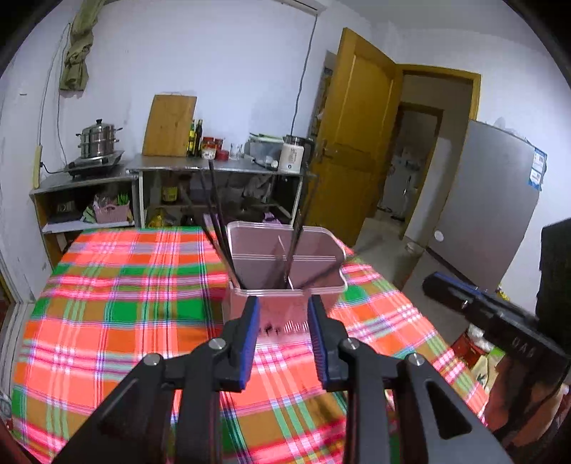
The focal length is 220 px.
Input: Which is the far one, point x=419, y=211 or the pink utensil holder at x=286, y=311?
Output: point x=419, y=211
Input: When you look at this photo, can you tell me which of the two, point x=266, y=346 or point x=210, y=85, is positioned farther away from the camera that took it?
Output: point x=210, y=85
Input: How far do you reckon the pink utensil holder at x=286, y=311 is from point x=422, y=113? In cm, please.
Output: 363.0
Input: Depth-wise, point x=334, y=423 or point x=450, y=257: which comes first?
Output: point x=334, y=423
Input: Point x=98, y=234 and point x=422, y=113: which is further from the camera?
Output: point x=422, y=113
